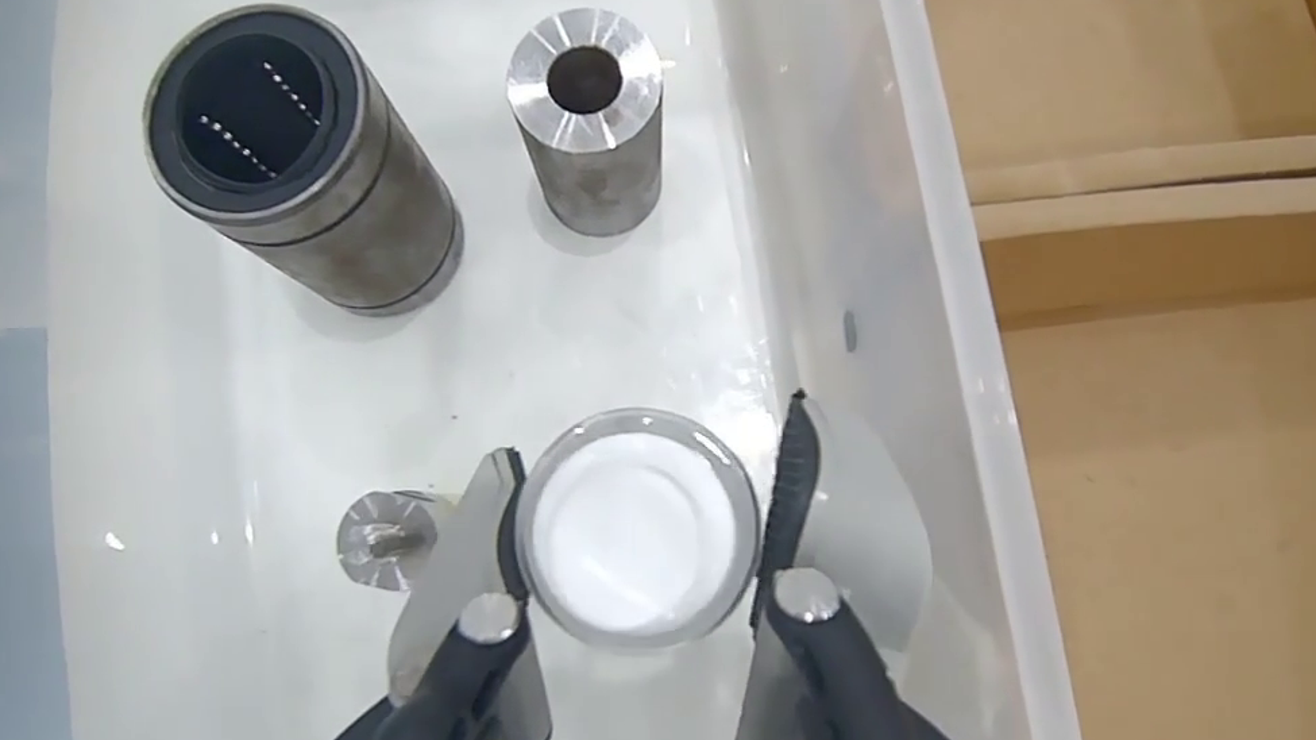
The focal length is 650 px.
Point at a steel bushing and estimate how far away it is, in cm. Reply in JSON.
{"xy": [586, 126], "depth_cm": 15.3}
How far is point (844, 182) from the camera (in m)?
0.143
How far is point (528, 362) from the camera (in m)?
0.201
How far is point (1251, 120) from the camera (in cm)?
20.4
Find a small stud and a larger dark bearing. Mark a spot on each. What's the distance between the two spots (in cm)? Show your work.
Small stud: at (378, 539), depth ~ 14.6 cm
Larger dark bearing: at (307, 162), depth ~ 13.3 cm
Offset in the image plane ~ 8.1 cm
Depth offset = 14.6 - 13.3 = 1.3 cm
Distance = sqrt(offset in the image plane**2 + depth offset**2) = sqrt(8.1**2 + 1.3**2) = 8.2 cm
